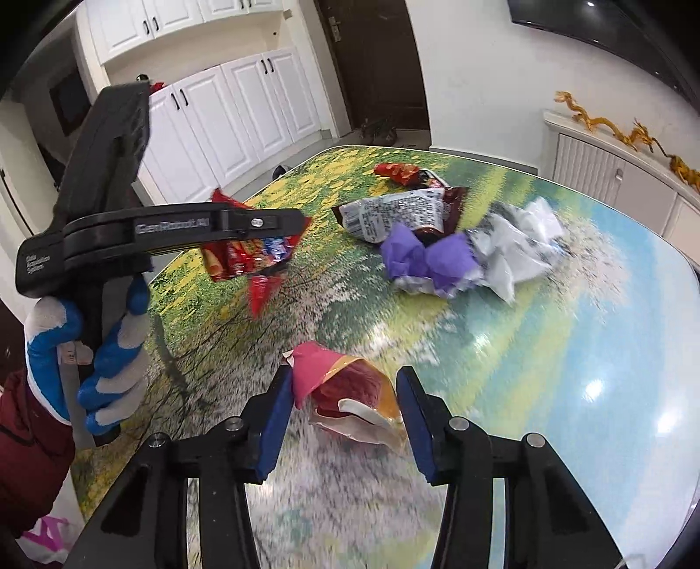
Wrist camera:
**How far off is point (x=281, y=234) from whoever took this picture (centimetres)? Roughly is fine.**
~15 centimetres

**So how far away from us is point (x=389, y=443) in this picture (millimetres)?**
~114 millimetres

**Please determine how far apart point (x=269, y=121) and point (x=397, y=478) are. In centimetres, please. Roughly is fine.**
~212 centimetres

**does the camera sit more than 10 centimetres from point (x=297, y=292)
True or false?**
true

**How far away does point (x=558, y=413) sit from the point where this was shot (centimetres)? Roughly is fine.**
~10 centimetres

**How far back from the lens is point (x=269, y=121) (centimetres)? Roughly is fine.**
~157 centimetres

